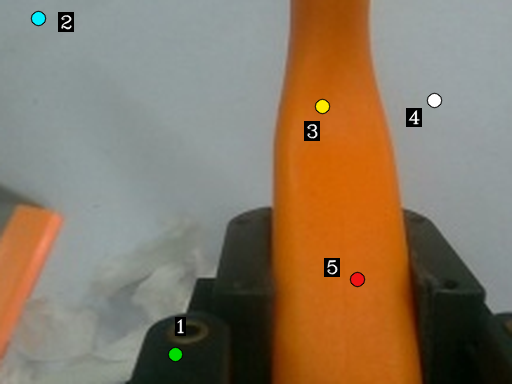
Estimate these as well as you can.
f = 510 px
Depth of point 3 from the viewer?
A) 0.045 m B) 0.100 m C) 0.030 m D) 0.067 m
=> B) 0.100 m
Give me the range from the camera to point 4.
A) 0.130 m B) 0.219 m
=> B) 0.219 m
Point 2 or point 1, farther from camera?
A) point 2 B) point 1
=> A) point 2
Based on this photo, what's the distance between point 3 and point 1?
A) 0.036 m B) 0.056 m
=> B) 0.056 m
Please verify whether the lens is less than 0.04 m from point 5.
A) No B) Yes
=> A) No
